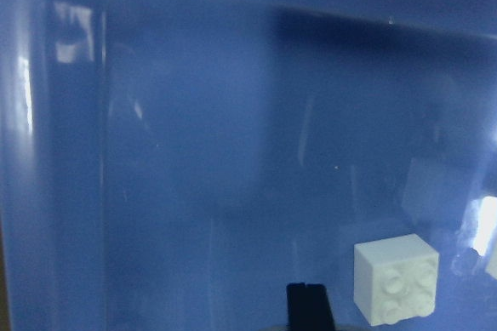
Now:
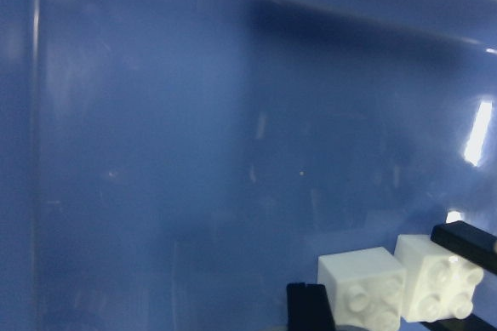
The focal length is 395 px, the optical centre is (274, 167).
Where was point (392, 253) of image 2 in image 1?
[425, 238]
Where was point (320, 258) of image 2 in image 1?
[355, 246]
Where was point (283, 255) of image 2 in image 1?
[324, 245]
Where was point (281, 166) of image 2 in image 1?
[319, 164]
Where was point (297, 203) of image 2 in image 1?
[334, 198]
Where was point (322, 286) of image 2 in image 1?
on the gripper
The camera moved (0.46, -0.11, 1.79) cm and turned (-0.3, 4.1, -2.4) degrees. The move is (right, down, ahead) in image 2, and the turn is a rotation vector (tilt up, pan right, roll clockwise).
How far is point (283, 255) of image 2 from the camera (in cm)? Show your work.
In image 1: (324, 245)
Lens distortion: small
Corrected for the turn = (324, 245) rotated by (0.3, -4.1, 2.4) degrees = (292, 244)
Parallax in y = 244 - 255 = -11 px
Pixels from centre = 244 - 167 = 77 px
Depth = (focal length * move down - pixels from centre * move ahead) / parallax = (395 * (-0.11) - 77 * 1.79) / (-11) = (-43.45 - 137.83) / (-11) = -181.28 / (-11) = 16.5 cm
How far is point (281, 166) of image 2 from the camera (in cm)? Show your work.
In image 1: (319, 164)
Lens distortion: small
Corrected for the turn = (319, 164) rotated by (0.3, -4.1, 2.4) degrees = (291, 163)
Parallax in x = 291 - 281 = 10 px
Pixels from centre = 291 - 274 = 17 px
Depth = (focal length * move right - pixels from centre * move ahead) / parallax = (395 * 0.46 - 17 * 1.79) / 10 = (181.7 - 30.43) / 10 = 151.27 / 10 = 15.1 cm
